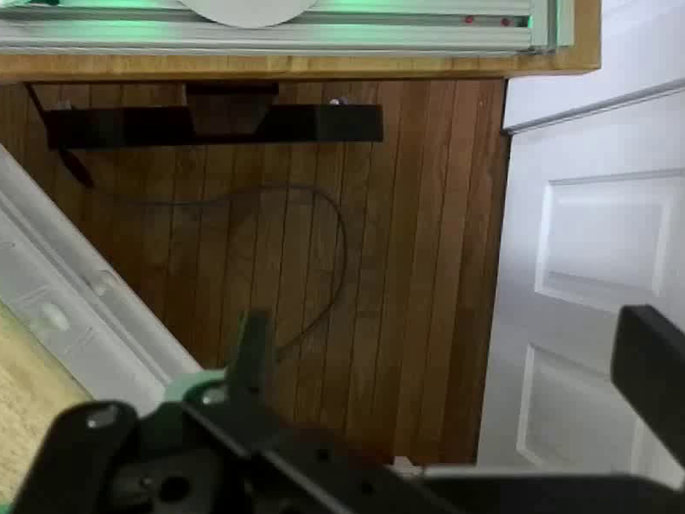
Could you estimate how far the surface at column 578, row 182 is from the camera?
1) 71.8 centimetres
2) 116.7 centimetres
2)
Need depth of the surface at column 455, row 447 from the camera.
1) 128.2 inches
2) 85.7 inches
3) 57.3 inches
3)
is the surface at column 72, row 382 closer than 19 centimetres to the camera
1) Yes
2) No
2)
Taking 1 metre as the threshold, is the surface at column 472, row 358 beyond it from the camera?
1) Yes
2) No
1)
